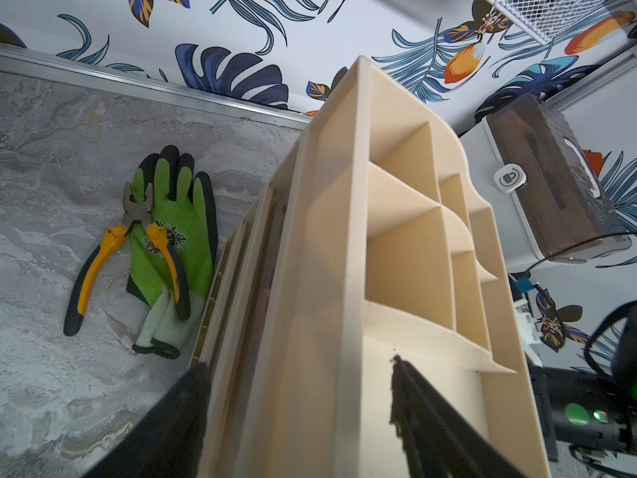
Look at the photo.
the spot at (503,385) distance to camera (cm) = 17.7
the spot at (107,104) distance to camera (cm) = 32.6
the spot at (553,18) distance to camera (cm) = 28.8
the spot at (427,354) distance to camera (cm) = 16.1
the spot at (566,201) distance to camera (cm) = 52.0
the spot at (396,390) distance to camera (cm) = 10.0
